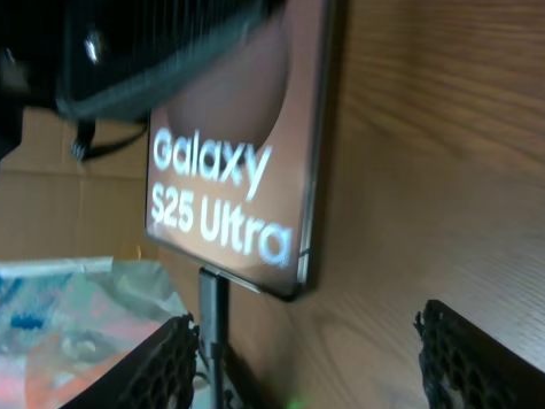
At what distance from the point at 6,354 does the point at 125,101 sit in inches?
39.84

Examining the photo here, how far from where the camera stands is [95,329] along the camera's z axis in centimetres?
95.8

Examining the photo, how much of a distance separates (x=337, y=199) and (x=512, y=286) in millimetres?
187

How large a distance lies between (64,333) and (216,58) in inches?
40.12

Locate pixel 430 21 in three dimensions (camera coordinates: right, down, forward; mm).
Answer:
(133, -154, 303)

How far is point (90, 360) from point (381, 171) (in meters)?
0.958

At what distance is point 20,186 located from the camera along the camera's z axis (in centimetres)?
75.8

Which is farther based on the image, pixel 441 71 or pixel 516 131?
pixel 441 71

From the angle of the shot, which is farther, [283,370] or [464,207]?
[283,370]

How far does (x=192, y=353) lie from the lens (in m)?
0.096

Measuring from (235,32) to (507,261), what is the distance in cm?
24.3

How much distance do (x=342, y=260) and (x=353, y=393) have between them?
0.432ft

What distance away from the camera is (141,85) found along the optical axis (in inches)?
4.44

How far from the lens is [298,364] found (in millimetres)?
445

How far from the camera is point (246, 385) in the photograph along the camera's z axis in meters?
0.527

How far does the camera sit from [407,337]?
315 mm

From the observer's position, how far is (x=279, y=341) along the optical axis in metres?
0.480

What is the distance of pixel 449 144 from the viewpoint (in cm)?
28.7

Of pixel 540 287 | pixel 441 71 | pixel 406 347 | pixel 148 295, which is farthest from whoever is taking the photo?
pixel 148 295

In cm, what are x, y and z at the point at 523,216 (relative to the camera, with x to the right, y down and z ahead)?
(16.8, 0.8, 23.9)

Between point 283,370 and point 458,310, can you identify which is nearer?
point 458,310

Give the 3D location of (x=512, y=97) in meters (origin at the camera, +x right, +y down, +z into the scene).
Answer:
(0.166, -0.074, 0.246)

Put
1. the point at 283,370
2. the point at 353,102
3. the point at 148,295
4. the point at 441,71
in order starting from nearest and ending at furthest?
1. the point at 441,71
2. the point at 353,102
3. the point at 283,370
4. the point at 148,295
